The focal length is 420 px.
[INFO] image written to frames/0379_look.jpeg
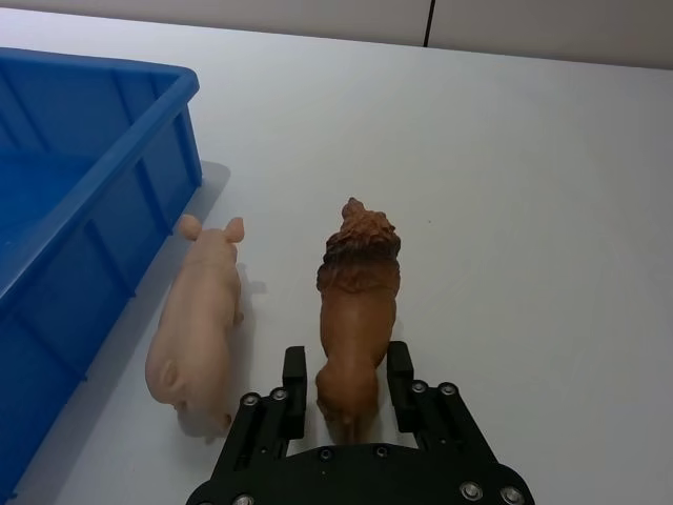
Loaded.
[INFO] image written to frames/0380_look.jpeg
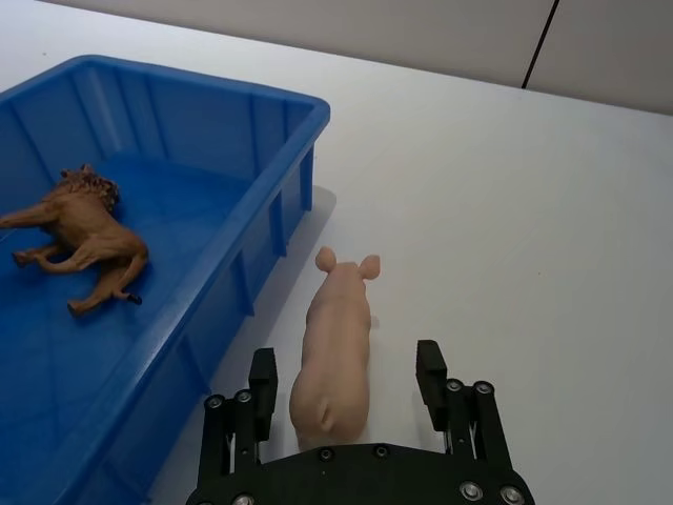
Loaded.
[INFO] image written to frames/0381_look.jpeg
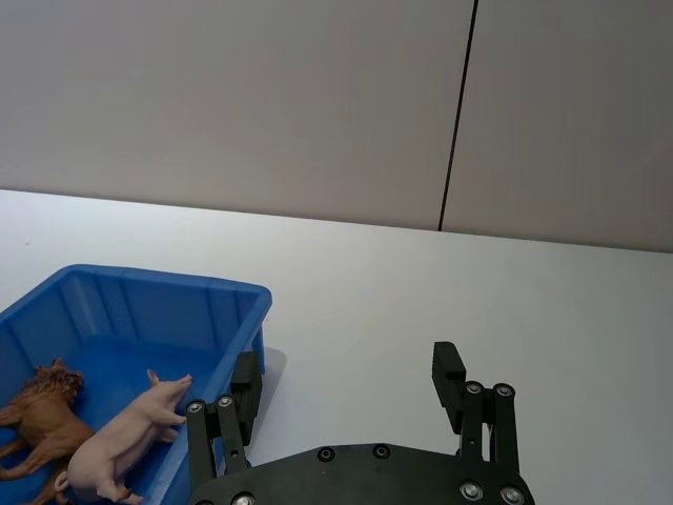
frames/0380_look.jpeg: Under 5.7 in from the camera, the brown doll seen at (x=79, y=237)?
no
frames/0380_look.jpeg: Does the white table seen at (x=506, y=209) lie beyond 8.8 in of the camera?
yes
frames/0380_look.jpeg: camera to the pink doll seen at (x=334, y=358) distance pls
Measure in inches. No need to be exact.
about 6 in
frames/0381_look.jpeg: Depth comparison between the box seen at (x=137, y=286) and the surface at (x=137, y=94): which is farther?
the surface at (x=137, y=94)
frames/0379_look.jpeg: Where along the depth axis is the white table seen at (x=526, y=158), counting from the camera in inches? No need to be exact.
about 13 in
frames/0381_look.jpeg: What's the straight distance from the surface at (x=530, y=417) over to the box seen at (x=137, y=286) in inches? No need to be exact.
about 13 in
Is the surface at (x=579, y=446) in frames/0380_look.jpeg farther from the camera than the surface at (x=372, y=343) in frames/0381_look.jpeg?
no
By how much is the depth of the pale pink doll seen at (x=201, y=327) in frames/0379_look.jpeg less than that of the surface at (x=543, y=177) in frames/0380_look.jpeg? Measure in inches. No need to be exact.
7 in
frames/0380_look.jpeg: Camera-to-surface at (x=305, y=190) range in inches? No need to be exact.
about 11 in
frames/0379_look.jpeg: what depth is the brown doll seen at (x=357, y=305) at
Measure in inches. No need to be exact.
about 6 in
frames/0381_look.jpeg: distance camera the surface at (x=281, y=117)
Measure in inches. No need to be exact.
about 20 in
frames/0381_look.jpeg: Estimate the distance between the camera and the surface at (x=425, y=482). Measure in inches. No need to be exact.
about 4 in
